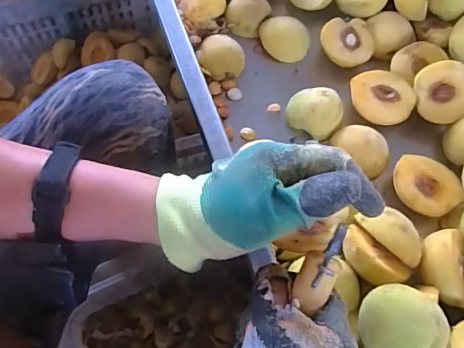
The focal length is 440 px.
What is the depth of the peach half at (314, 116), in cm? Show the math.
Edge pixels: (284, 112), (343, 112)
True size ≈ 6.4 cm
Apparent size = 343 − 284 = 59 px
Distance = focal length × true size / apparent size = 440 × 6.4 / 59 = 47.7 cm
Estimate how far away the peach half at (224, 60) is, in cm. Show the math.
Edge pixels: (197, 56), (245, 56)
True size ≈ 5.6 cm
Apparent size = 245 − 197 = 48 px
Distance = focal length × true size / apparent size = 440 × 5.6 / 48 = 51.3 cm
